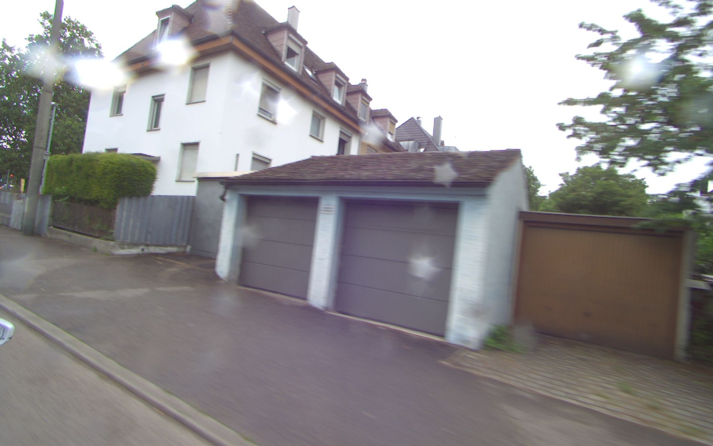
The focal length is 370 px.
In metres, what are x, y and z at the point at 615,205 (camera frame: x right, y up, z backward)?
(11.04, 1.13, -15.73)

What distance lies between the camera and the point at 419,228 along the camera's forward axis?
646 centimetres

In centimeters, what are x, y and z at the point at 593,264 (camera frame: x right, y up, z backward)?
(487, -61, -757)

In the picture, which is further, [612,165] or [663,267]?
[612,165]

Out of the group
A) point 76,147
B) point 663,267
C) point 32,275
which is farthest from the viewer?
point 76,147

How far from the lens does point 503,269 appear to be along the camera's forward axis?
279 inches

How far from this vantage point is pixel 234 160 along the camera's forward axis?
1335 centimetres

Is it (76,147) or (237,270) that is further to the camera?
(76,147)

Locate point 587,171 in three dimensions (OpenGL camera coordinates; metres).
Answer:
(10.53, 2.71, -16.81)

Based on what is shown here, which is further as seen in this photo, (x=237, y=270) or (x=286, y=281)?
(x=237, y=270)

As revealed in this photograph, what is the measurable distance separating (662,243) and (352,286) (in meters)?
6.00

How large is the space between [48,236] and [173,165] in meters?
4.55

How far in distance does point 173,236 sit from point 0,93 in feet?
103

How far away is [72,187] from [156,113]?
624cm

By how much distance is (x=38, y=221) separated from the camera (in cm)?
1147

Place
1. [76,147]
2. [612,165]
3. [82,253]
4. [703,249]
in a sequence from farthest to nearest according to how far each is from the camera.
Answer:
[76,147] > [703,249] > [82,253] > [612,165]

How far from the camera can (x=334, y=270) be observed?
709 cm

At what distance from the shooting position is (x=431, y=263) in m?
6.27

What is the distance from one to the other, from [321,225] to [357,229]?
0.72m

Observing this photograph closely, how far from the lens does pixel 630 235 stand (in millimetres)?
7317

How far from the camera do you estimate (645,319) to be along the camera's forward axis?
23.2ft

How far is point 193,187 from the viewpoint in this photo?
13230 mm

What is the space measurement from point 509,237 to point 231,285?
6170 mm
